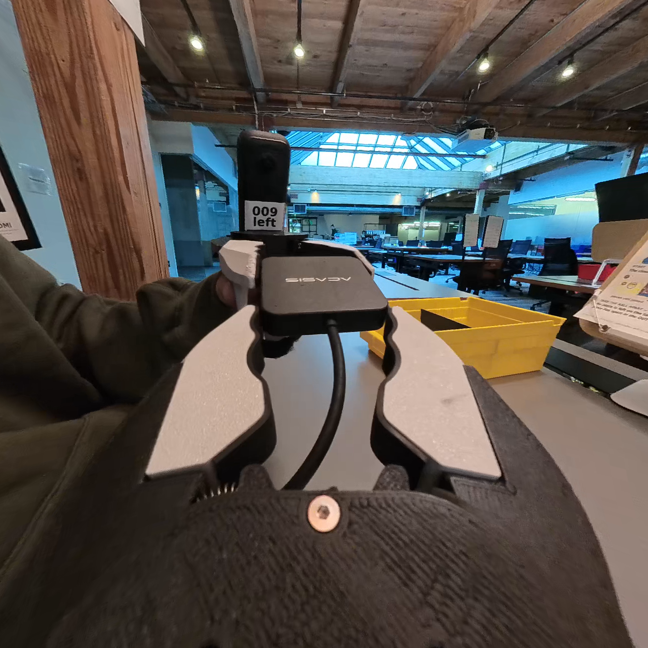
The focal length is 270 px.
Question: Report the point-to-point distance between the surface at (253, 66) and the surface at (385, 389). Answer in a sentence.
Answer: From the surface at (253, 66) to the surface at (385, 389) it is 5.04 m.

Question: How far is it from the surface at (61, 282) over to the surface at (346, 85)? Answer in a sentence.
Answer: Measured in 3D, the distance from the surface at (61, 282) to the surface at (346, 85) is 5.01 m.

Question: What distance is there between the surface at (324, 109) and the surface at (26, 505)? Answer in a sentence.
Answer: A straight line from the surface at (324, 109) to the surface at (26, 505) would be 5.90 m long.

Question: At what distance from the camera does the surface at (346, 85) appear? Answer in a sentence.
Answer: Looking through the camera, the surface at (346, 85) is about 4.53 m away.

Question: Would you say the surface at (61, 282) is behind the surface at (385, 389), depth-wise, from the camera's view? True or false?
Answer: true

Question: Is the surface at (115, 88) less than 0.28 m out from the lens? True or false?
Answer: false

